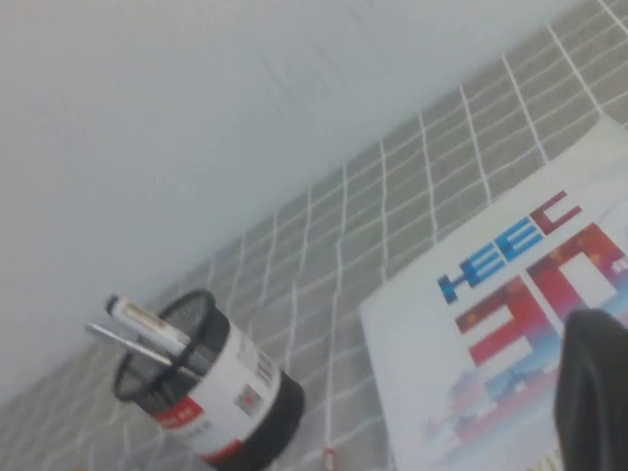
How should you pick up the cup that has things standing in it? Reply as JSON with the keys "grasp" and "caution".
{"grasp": "close the jaws around the sides of the cup's body", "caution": "keep it level so the items inside don't fall out"}

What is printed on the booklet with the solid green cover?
The booklet's cover isn't solid green; it is mostly white, with blue and red lettering that includes "HEEC".

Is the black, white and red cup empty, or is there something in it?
It has something in it, as white stick-like items are poking out of the top.

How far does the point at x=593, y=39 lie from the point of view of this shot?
62.7 centimetres

